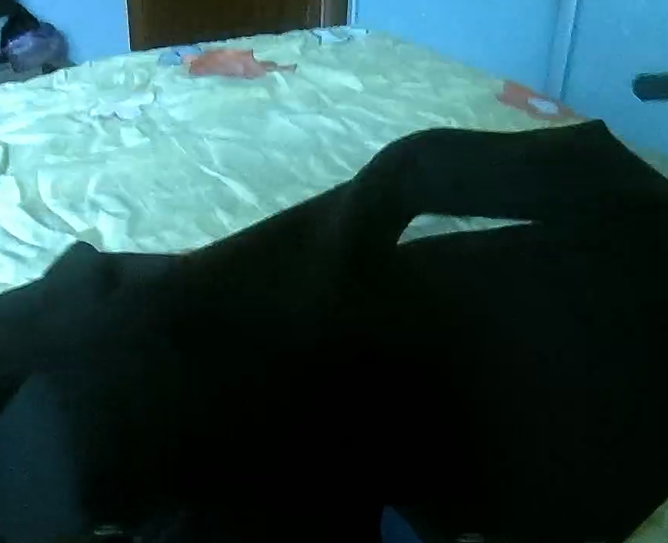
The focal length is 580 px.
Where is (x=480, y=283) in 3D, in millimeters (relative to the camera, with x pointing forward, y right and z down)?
(263, 69, 4)

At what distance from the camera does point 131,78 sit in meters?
0.556

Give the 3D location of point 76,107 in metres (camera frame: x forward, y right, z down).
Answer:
(0.496, -0.240, -0.166)

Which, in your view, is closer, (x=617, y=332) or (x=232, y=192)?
(x=617, y=332)

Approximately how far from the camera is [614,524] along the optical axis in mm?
174

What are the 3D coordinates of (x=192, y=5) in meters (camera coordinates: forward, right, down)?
(2.255, -0.586, -1.183)

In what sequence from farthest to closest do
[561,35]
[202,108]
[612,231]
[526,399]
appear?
1. [561,35]
2. [202,108]
3. [612,231]
4. [526,399]

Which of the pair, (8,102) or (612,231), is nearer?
(612,231)

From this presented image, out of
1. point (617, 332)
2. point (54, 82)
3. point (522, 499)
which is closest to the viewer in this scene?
point (522, 499)

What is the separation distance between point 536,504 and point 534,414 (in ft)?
0.130

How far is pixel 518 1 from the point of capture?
96.3 cm

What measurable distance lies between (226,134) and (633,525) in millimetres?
379

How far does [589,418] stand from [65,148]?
414mm

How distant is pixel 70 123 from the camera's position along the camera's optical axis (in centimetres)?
46.1

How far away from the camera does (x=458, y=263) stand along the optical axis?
27.4 cm

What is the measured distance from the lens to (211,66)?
58.5cm

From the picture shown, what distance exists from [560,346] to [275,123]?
11.83 inches

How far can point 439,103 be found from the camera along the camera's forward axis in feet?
1.678

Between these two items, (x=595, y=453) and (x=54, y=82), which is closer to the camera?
(x=595, y=453)

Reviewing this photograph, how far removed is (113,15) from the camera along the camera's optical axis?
2.145m

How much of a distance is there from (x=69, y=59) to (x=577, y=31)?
6.491ft

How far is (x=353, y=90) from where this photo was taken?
52.5cm

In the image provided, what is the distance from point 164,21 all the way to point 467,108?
212.9 centimetres
